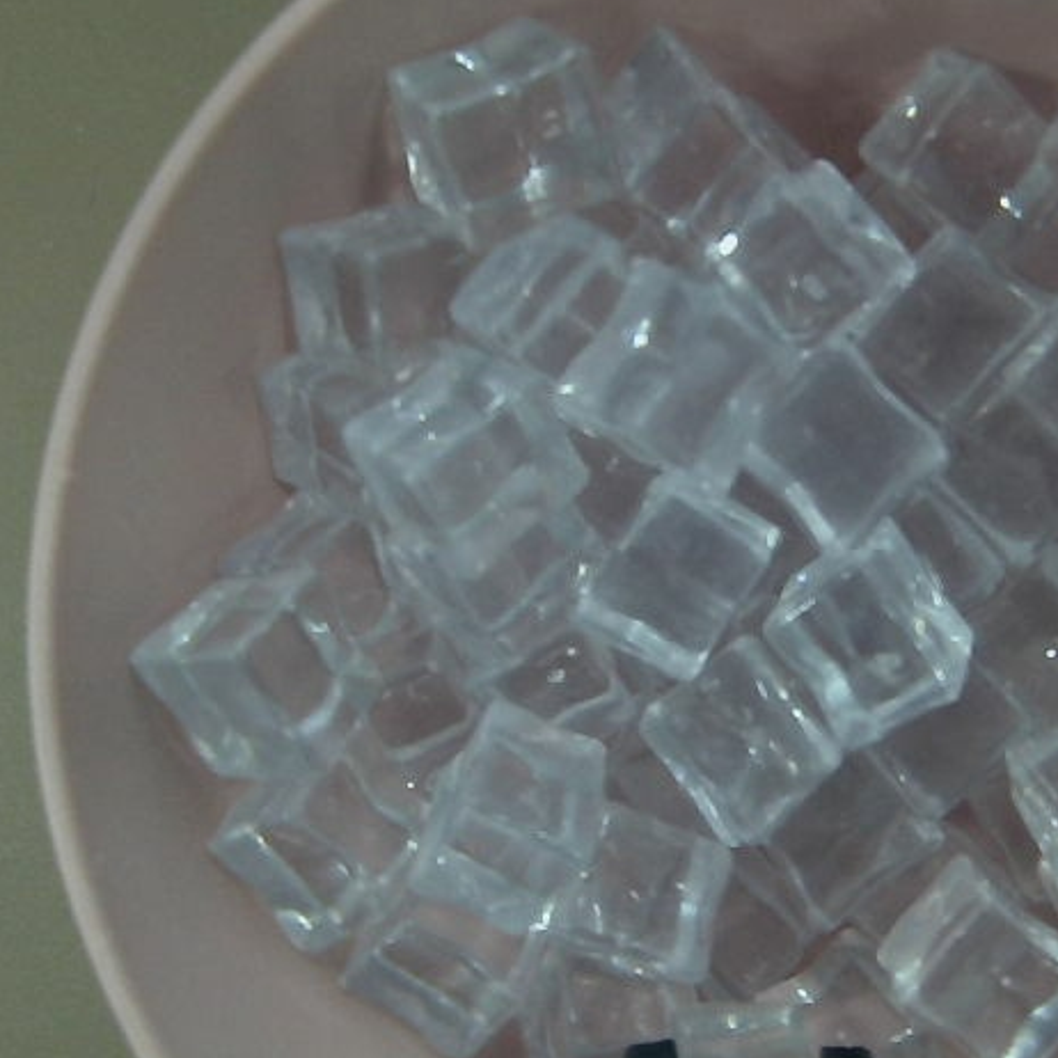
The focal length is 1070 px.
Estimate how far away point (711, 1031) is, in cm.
15.0
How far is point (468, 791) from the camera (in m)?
0.155
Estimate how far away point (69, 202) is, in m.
0.240
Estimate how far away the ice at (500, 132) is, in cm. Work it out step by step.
Real size: about 2.8 cm
Endpoints: (410, 167), (596, 95)
Size in the image = sqrt((596 - 410)^2 + (167 - 95)^2) = 199 px
Distance = focal length * real size / size in the image = 1070 * 2.8 / 199 = 15.1 cm
